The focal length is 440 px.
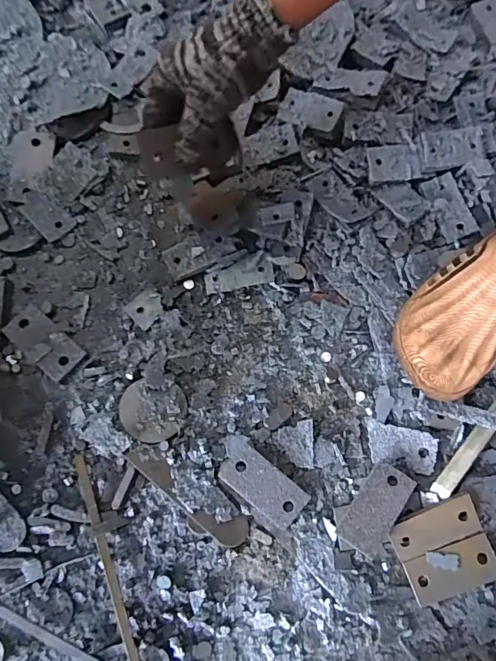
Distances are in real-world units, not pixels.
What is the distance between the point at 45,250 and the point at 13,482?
29.5 cm

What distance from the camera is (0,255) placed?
61.7 centimetres

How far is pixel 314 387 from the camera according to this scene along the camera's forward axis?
0.529 m

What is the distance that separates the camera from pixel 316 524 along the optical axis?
474 mm

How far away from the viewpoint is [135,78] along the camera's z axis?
664 mm

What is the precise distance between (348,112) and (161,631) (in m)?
0.671

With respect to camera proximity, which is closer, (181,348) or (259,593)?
(259,593)

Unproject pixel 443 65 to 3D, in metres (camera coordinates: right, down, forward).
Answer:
(0.277, -0.366, 0.638)

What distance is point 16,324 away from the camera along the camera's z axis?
57.9 cm

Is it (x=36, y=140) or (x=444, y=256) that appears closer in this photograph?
(x=444, y=256)

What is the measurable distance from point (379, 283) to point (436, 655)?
0.437 metres

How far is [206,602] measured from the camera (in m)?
0.462

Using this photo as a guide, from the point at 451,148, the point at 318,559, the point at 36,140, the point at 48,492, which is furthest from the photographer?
the point at 36,140

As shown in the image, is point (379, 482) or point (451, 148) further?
point (451, 148)

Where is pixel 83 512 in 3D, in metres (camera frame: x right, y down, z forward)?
(-0.188, 0.213, 0.503)

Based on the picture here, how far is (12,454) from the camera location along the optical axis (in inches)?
21.15

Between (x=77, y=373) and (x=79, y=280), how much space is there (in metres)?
0.122

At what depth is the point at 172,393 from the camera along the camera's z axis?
53.6 centimetres

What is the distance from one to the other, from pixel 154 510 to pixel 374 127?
558 mm

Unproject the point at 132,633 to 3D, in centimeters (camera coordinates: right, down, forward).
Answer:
(-12.7, 33.5, 45.9)

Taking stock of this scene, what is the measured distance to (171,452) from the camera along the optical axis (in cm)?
51.1

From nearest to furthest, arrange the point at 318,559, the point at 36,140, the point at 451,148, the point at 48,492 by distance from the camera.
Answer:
1. the point at 318,559
2. the point at 48,492
3. the point at 451,148
4. the point at 36,140

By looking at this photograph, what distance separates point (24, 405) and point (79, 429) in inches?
3.02
